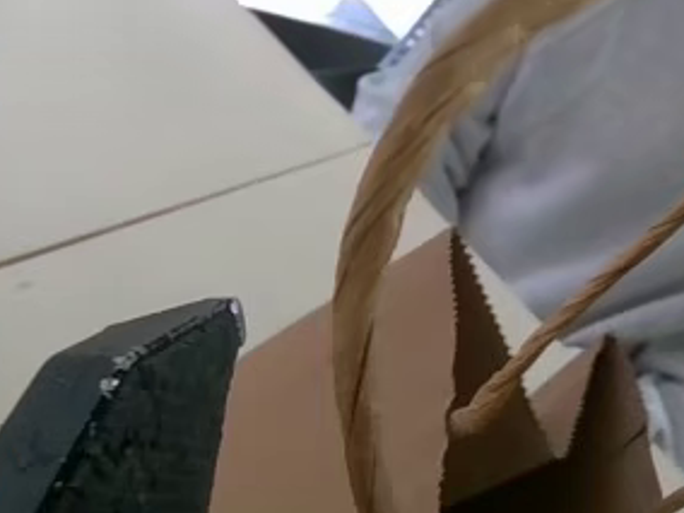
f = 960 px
depth of pixel x=521, y=172
Options: 501.4 cm | 85.5 cm | 278.0 cm | 154.1 cm
85.5 cm
What distance separates pixel x=598, y=157 from pixel x=521, y=172?
Options: 13.6 cm | 3.9 cm | 5.9 cm | 9.0 cm
9.0 cm
In this picture, how far from the camera is pixel x=653, y=307?
Options: 27.0 cm | 38.7 cm | 79.3 cm | 55.4 cm
79.3 cm
So how far away from us is pixel x=598, y=157 in this picture?
Options: 30.4 cm | 48.8 cm | 125.4 cm | 78.2 cm
78.2 cm
Can you tell how far pixel x=20, y=437 is from the camera?
Options: 4.8 cm | 7.0 cm | 3.3 cm | 10.1 cm
7.0 cm
Does pixel x=504, y=138 sit beyond the 140 cm mark from the camera?
Options: No | Yes
No
Give an estimate of the distance between pixel x=504, y=138 and pixel x=543, y=186.
Options: 13.1 cm | 6.0 cm | 8.8 cm
6.0 cm
